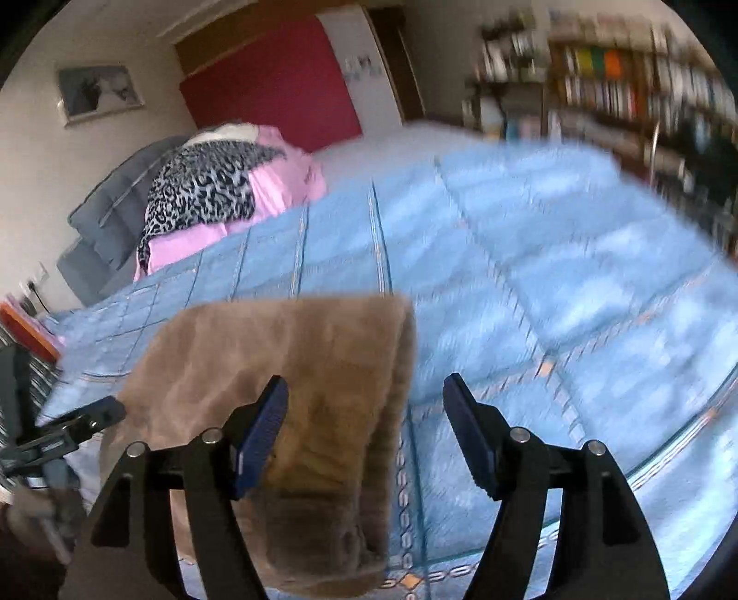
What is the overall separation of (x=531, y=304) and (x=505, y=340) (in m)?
0.053

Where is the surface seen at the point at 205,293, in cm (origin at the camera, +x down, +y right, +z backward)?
(-2.3, -29.3, -46.0)

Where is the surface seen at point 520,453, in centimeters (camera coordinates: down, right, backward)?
(4.2, 4.4, -6.3)

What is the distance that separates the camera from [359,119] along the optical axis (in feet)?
9.674

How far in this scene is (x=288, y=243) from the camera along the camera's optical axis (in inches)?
18.37

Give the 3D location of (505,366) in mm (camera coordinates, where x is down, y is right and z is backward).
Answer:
(50, 118, -210)

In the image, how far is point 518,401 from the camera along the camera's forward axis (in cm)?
18.5

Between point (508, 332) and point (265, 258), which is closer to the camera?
point (508, 332)

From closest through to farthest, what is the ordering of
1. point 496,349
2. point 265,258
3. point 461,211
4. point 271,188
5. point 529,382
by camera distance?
point 529,382 → point 496,349 → point 461,211 → point 265,258 → point 271,188

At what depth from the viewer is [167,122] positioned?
1.896 metres

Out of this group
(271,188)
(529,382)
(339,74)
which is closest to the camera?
(529,382)

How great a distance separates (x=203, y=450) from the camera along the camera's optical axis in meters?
0.064

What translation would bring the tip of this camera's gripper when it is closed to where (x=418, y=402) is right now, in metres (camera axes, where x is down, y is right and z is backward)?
(0.042, 0.043, -0.088)

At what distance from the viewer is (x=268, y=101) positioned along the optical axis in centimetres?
247.1

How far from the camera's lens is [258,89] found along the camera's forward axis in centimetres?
235.7

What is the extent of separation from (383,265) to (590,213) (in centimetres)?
32.3

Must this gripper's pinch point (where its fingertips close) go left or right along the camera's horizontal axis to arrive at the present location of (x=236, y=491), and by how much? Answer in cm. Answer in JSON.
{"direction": "left", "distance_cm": 3.6}

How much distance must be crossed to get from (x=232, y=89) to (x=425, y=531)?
375.9 centimetres

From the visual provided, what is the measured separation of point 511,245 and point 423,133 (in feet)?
6.255

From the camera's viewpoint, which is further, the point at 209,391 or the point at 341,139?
the point at 341,139

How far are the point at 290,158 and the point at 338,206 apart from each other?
97.9 centimetres

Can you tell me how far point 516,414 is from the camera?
0.178 m

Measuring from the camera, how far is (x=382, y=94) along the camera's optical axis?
9.612ft

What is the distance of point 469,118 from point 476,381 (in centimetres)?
372.2

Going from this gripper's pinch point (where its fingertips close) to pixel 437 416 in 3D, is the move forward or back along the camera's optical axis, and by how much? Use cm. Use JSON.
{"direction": "forward", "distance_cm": 7.3}

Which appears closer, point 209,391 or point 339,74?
point 209,391

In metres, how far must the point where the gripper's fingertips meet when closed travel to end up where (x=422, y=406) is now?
0.105
